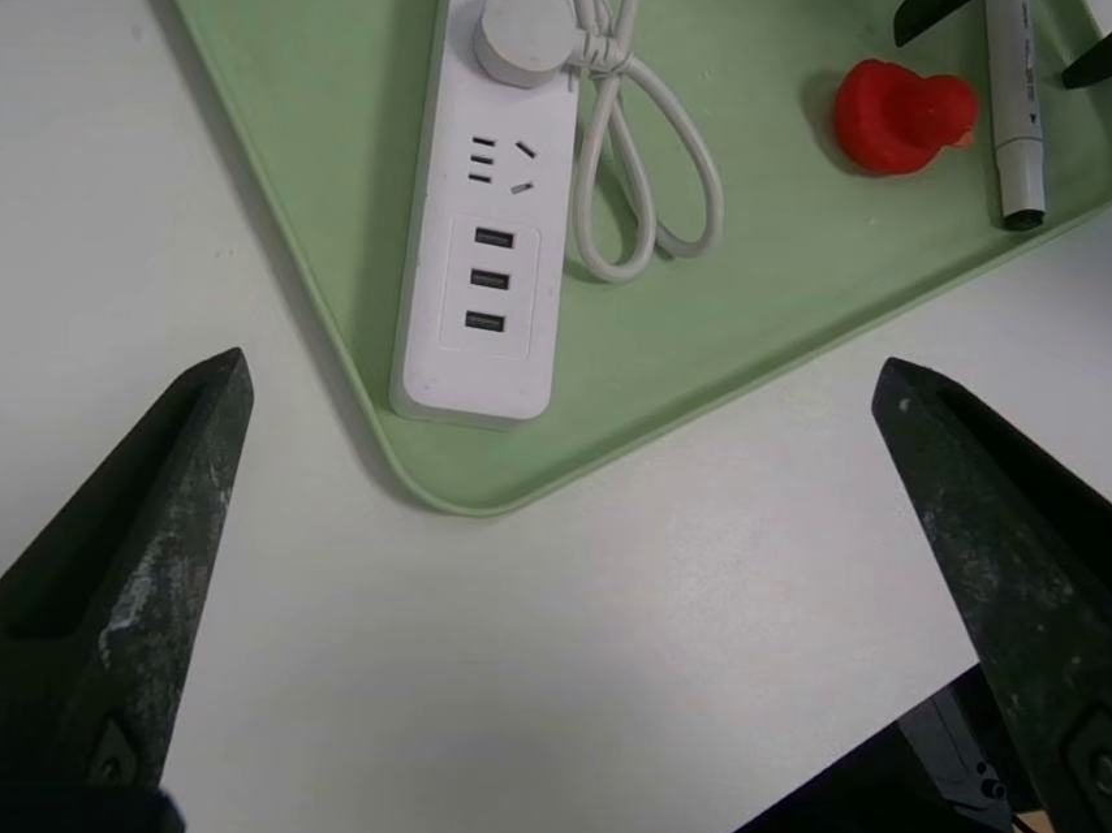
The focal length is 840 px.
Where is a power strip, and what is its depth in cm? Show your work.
Pixel: (495, 154)
Edges: (419, 169), (569, 185)
Size in pixels = √((569 − 419)² + (185 − 169)²) = 151 px
Physical size ≈ 5.0 cm
Depth = focal length × physical size ÷ size in pixels = 840 × 5.0 ÷ 151 = 27.8 cm
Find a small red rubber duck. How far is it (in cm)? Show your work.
Pixel: (906, 115)
Edges: (835, 108), (971, 137)
Size in pixels = √((971 − 835)² + (137 − 108)²) = 139 px
Physical size ≈ 5.1 cm
Depth = focal length × physical size ÷ size in pixels = 840 × 5.1 ÷ 139 = 30.8 cm
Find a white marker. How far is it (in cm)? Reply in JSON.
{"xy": [1016, 115], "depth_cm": 35.7}
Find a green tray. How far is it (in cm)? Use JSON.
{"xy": [305, 4], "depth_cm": 29.6}
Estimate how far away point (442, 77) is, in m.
0.273
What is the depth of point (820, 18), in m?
0.353
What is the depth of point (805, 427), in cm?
32.8
